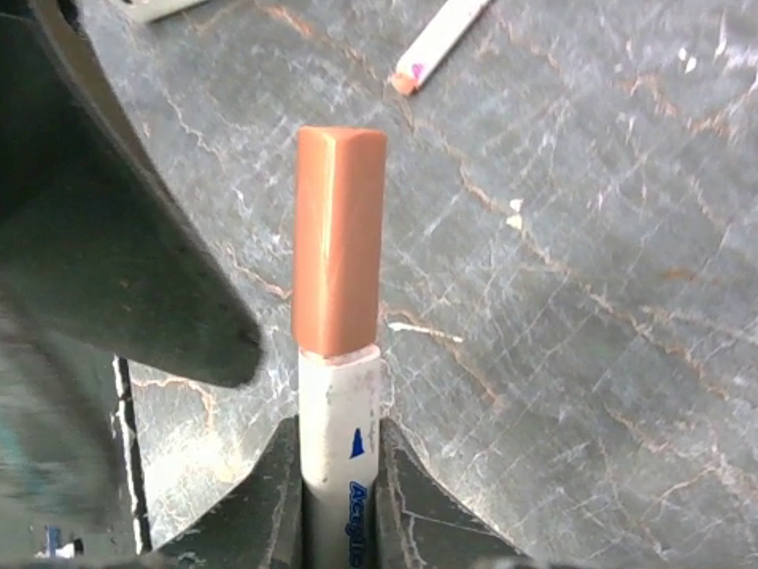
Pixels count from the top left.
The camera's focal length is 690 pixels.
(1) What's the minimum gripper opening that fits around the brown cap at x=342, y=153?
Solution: 11 mm
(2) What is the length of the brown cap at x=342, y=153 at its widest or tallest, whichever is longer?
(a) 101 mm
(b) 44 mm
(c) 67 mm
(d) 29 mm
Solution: d
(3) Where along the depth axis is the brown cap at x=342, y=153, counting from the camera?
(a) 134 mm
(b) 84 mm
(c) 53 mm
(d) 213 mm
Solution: b
